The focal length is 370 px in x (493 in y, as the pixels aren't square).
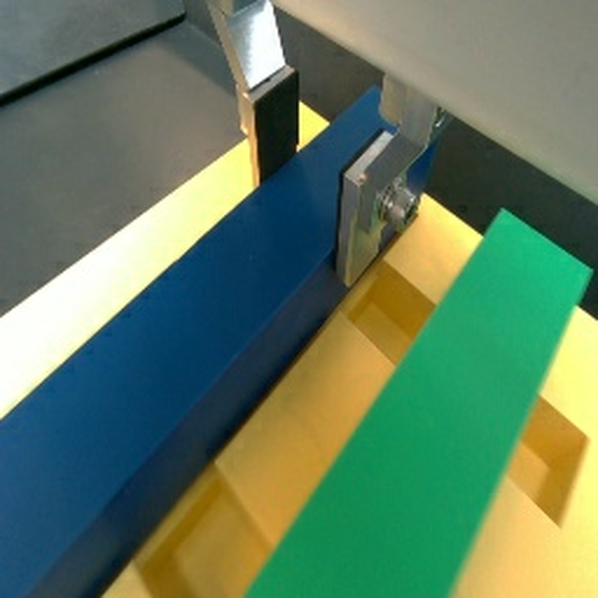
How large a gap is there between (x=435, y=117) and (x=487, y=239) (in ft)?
0.212

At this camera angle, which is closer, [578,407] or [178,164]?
[578,407]

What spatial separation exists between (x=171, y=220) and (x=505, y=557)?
0.559 ft

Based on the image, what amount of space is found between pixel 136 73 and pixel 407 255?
300 mm

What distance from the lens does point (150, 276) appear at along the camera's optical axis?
0.163m

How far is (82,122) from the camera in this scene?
30.3 centimetres

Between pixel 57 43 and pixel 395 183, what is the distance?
14.11 inches

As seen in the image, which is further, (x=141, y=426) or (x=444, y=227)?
(x=444, y=227)

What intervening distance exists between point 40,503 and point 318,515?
68mm

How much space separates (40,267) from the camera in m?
0.231

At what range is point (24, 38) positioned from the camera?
31.4 centimetres

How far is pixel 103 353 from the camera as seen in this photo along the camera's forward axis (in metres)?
0.104

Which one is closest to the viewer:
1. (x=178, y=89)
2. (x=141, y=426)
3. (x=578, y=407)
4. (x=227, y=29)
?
(x=141, y=426)

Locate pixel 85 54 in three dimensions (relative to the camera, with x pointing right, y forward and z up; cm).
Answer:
(-19.4, 33.8, 17.1)

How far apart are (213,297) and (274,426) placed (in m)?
0.044

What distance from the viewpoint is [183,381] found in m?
0.102

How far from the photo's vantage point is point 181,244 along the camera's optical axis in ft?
0.569

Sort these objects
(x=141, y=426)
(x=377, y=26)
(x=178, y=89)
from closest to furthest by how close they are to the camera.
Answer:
(x=377, y=26), (x=141, y=426), (x=178, y=89)

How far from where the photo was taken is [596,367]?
5.97 inches

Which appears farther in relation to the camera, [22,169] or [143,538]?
[22,169]

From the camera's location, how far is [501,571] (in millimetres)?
115

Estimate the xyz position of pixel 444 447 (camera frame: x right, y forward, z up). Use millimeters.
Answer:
(44, 105, -32)

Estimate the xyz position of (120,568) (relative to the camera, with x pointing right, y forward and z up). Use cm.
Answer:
(-5.2, 11.0, -6.2)
